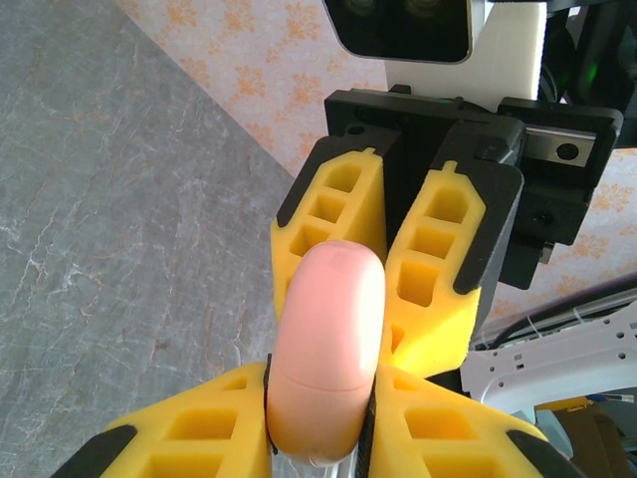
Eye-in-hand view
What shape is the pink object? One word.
Oval
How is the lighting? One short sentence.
The scene is well lit, with a soft highlight on the glossy pink object.
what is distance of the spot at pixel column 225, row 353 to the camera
16.2 inches
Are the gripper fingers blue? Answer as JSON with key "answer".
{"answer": "no"}
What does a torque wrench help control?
How tightly a bolt is fastened
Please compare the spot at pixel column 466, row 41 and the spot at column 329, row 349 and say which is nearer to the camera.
The spot at column 329, row 349
